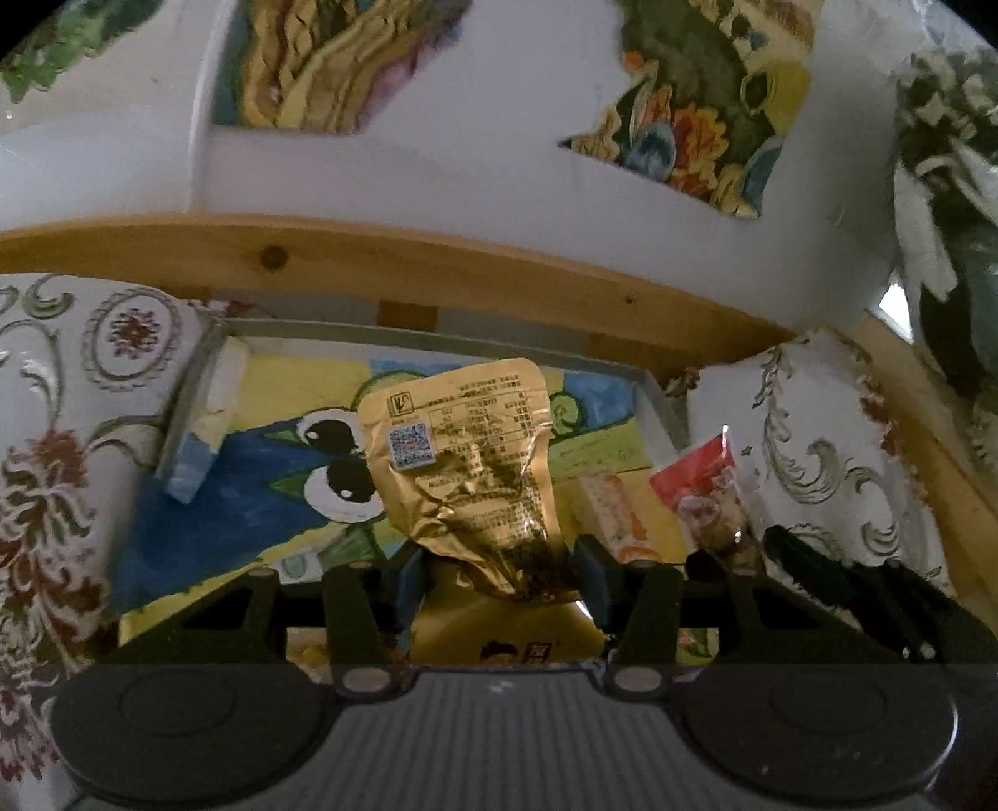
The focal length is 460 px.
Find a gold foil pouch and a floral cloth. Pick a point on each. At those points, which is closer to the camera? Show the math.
Gold foil pouch: at (455, 443), depth ≈ 14.3 cm
Floral cloth: at (708, 108), depth ≈ 32.8 cm
Compare the depths: 14.3 < 32.8
Closer: gold foil pouch
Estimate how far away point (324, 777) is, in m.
0.039
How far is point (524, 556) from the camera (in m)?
0.138
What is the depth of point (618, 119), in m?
0.330
